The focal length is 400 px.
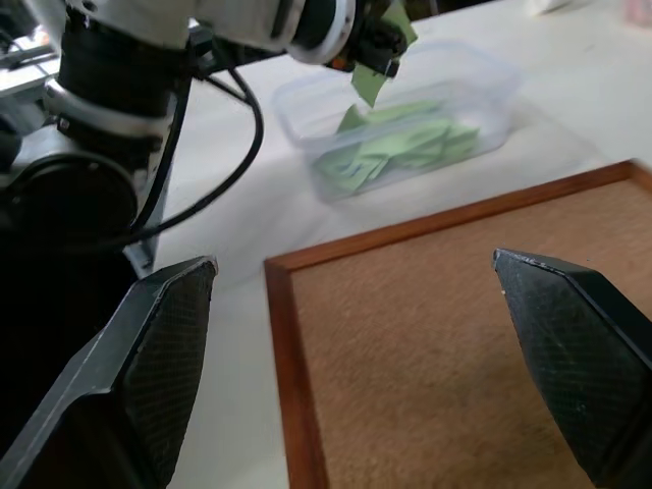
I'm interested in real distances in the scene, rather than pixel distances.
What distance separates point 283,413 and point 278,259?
115 millimetres

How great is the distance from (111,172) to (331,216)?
0.167m

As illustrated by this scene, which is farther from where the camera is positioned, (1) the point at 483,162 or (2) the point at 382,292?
(1) the point at 483,162

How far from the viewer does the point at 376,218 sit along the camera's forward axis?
12.45 inches

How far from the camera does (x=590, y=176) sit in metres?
0.286

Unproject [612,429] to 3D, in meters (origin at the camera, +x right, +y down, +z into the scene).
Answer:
(0.046, 0.029, 0.062)

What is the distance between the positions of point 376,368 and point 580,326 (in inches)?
6.29

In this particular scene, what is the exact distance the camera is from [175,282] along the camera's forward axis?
0.243 ft

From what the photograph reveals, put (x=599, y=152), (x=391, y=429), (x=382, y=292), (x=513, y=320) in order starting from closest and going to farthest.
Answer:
(x=513, y=320), (x=391, y=429), (x=382, y=292), (x=599, y=152)

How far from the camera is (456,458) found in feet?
0.582

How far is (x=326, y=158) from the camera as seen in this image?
1.283 feet

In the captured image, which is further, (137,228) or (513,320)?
(137,228)

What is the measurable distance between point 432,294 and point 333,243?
83mm

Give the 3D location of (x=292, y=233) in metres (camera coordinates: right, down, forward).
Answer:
(-0.021, -0.008, 0.325)

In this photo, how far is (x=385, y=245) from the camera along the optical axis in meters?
0.285

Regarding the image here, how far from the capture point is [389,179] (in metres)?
0.351

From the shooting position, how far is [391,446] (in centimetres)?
18.8

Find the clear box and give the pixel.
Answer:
(480, 75)
